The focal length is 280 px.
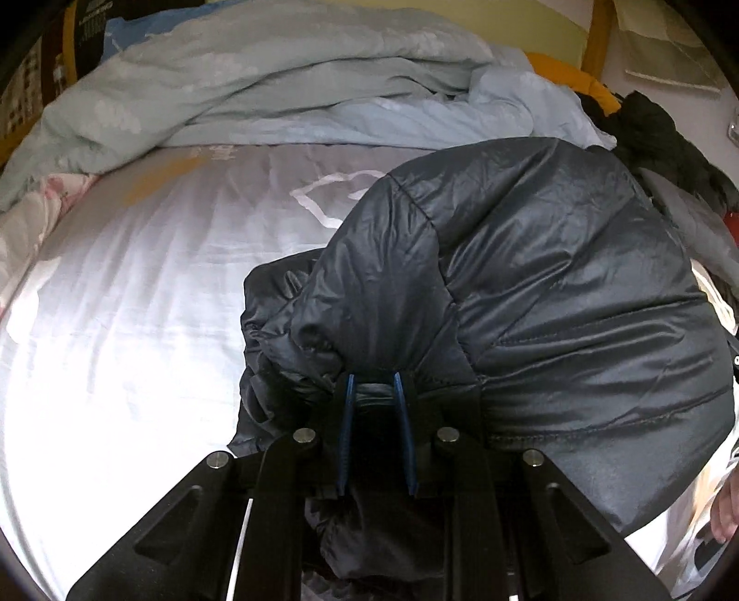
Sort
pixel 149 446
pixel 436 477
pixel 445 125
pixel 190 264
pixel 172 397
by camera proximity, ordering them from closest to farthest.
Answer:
pixel 436 477
pixel 149 446
pixel 172 397
pixel 190 264
pixel 445 125

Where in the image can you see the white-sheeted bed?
[119,324]

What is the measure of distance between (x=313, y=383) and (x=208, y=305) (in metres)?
0.095

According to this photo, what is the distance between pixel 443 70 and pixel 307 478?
0.723 m

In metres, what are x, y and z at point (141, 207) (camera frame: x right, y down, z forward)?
(-0.259, -0.116, 0.237)

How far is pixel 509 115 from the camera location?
1.232 feet

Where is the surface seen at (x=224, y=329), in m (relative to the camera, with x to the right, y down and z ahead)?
(-0.084, 0.013, 0.156)

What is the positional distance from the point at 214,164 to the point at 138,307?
242 millimetres

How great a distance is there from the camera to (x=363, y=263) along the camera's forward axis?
0.119m

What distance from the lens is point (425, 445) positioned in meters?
0.073

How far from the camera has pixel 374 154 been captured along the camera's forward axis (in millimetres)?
330

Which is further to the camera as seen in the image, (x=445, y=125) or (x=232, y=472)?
(x=445, y=125)

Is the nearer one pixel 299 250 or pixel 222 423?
pixel 222 423

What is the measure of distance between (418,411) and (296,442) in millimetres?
40

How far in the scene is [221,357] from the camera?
0.144m

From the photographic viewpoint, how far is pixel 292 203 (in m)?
0.242

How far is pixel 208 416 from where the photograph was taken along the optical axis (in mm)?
122

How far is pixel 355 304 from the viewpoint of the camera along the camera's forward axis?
12.3cm
